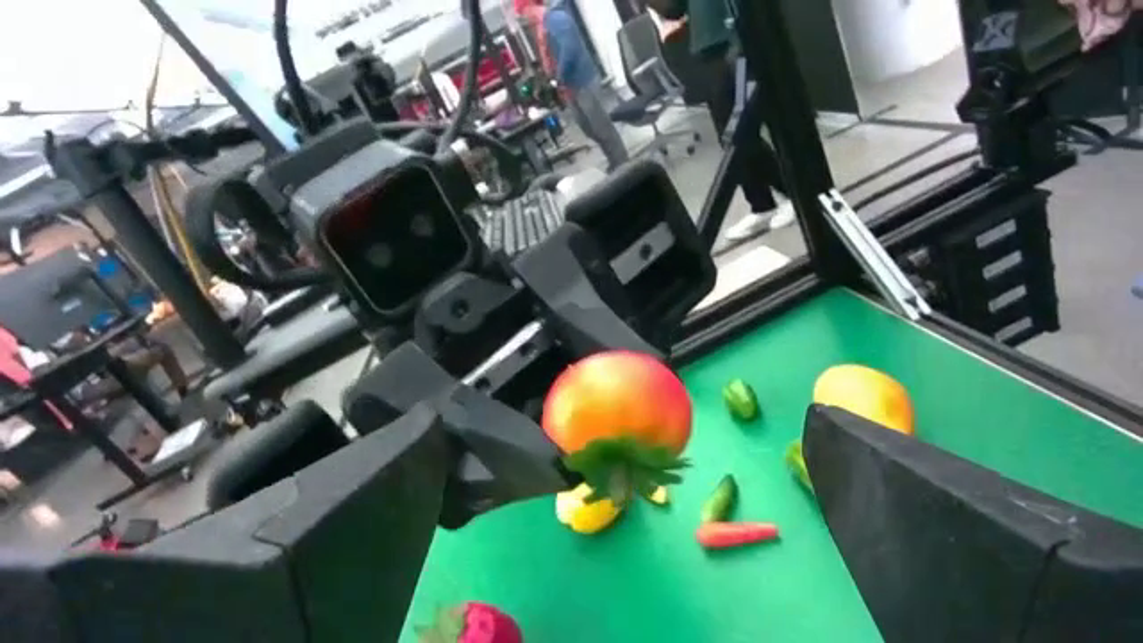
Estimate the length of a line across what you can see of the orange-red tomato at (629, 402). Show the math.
Actual span ≈ 3.3 cm
Endpoints: (545, 401), (690, 403)
Apparent span = √((690 − 545)² + (403 − 401)²) = 145 px
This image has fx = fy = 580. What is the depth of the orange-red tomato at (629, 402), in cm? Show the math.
Distance = focal length × actual span ÷ apparent span = 580 × 3.3 ÷ 145 = 13.2 cm
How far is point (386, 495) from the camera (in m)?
0.079
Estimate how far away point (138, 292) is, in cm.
353.4
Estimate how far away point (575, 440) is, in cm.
12.6
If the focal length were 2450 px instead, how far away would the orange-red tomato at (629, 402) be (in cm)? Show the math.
Distance = focal length × actual span ÷ apparent span = 2450 × 3.3 ÷ 145 = 55.8 cm
